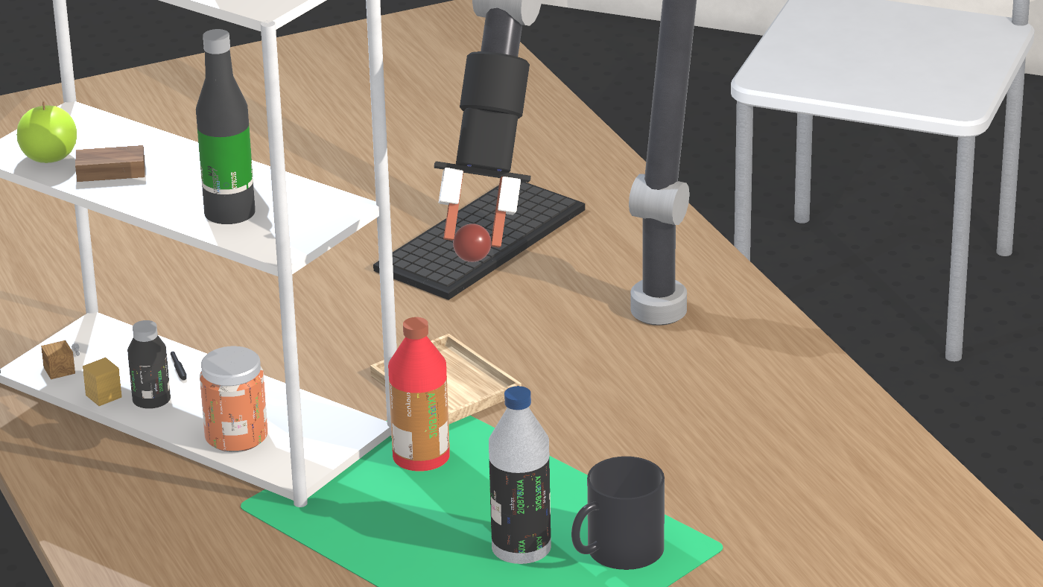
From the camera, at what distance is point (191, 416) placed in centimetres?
384.5

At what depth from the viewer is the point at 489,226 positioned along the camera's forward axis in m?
4.24

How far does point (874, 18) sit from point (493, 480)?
6.851 feet

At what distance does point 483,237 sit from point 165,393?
0.61 metres

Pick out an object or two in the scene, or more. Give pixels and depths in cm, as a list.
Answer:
- mug (623, 513): 352.9 cm
- block (109, 163): 371.6 cm

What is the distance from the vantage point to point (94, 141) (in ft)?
12.51

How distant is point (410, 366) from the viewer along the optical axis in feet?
12.09

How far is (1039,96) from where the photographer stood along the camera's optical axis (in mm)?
6140

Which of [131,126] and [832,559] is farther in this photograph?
[131,126]

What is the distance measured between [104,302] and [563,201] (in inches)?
25.64

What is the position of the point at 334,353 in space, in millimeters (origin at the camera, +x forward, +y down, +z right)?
(3992, 77, -240)

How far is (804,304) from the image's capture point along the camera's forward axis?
17.946 ft

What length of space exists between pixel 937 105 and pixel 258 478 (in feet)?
5.89

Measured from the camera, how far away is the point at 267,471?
373.6 cm

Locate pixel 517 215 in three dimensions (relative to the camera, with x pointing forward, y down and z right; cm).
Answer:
(426.0, -10.7, -0.6)

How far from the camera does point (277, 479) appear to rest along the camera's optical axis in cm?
372.1

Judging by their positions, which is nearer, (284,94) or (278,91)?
(278,91)

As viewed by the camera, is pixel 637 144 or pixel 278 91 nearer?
pixel 278 91
